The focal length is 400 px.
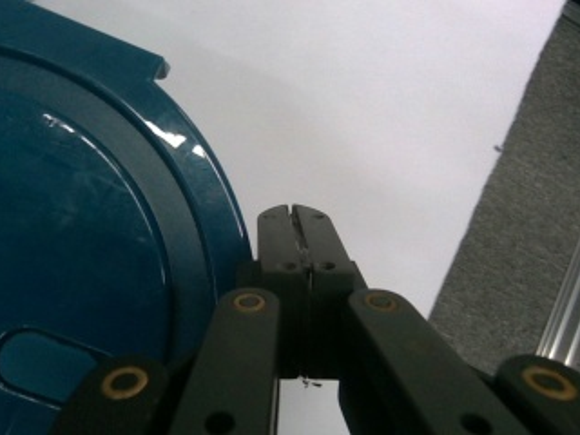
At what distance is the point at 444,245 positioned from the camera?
184mm

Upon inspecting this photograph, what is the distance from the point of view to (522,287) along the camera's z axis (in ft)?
2.929

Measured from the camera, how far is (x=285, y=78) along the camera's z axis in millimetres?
175

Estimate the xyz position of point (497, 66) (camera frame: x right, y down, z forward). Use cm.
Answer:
(10.1, -7.4, 20.0)

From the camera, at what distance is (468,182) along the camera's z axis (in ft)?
0.623

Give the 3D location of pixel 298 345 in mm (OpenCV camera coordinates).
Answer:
(2, 27, 82)

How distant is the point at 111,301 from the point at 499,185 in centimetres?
94.4

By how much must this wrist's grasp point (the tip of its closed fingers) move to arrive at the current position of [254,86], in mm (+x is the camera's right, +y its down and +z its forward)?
(-15, -64, 59)

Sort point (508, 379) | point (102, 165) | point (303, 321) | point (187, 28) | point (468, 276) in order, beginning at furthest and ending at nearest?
1. point (468, 276)
2. point (187, 28)
3. point (102, 165)
4. point (303, 321)
5. point (508, 379)

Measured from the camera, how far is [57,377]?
10.2 cm

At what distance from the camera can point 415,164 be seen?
0.612ft

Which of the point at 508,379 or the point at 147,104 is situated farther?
the point at 147,104

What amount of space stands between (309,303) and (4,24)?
0.108m

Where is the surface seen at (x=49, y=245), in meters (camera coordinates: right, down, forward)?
(-0.065, 0.008, 0.102)

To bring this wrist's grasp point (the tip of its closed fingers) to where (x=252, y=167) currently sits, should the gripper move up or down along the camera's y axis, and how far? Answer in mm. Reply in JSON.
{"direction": "up", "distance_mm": 28}

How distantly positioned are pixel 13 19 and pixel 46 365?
0.311 ft

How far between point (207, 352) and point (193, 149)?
6.8cm

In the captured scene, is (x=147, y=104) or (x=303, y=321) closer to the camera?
(x=303, y=321)

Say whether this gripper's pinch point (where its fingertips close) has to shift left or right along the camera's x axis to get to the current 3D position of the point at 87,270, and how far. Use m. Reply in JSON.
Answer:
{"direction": "left", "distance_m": 0.055}

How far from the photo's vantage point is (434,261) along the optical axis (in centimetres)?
18.2

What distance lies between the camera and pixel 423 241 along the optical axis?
184 mm

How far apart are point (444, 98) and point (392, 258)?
8.0 centimetres

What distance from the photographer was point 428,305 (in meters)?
0.177

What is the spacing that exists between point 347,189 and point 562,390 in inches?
4.98

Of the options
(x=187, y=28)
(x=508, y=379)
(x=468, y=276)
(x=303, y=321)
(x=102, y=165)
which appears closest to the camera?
(x=508, y=379)

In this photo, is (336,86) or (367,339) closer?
(367,339)

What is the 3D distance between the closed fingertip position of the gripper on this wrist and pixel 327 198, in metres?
0.067
